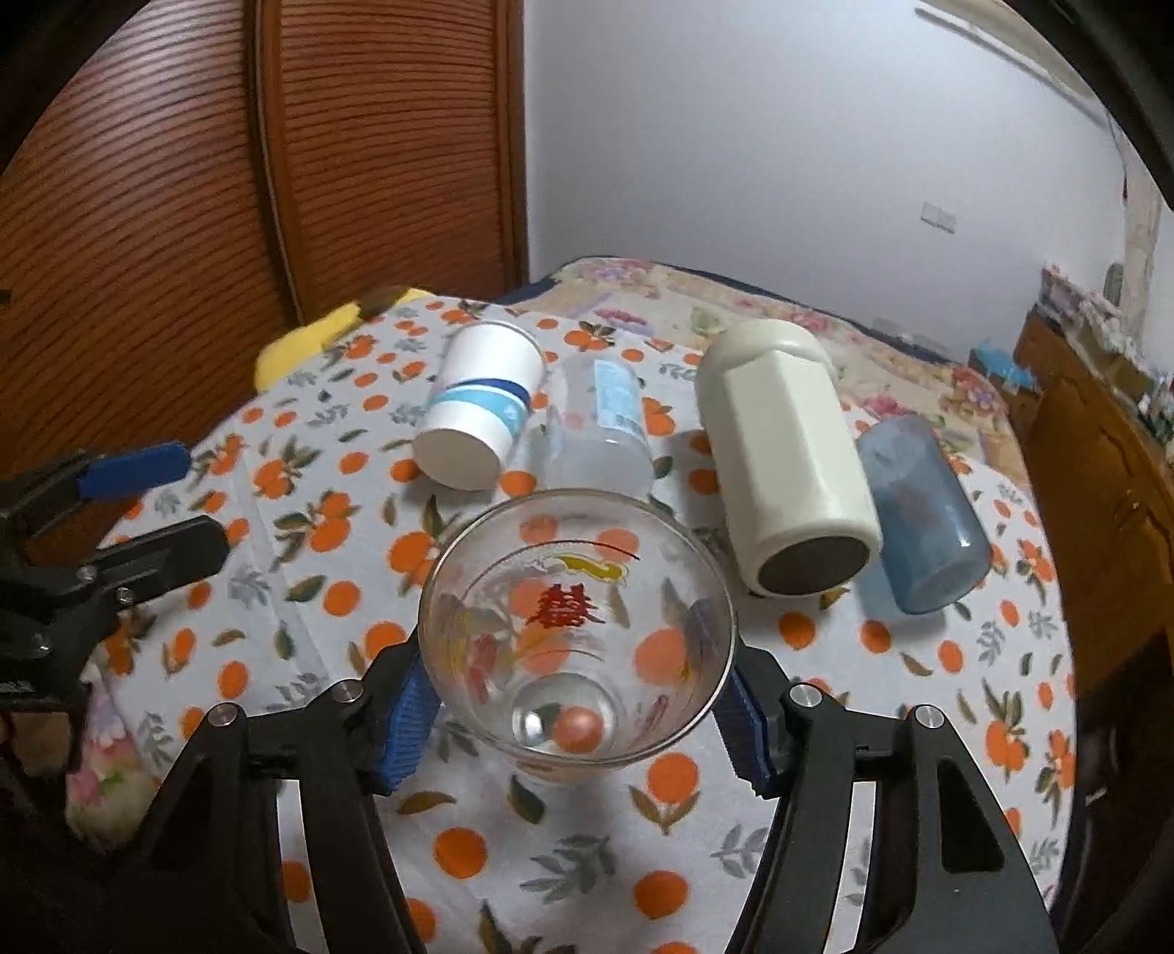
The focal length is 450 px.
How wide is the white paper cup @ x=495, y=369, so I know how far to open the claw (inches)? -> 2
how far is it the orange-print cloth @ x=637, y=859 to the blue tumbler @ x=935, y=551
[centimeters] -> 19
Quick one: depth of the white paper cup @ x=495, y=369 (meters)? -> 0.24
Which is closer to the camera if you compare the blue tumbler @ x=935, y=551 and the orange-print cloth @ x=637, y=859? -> orange-print cloth
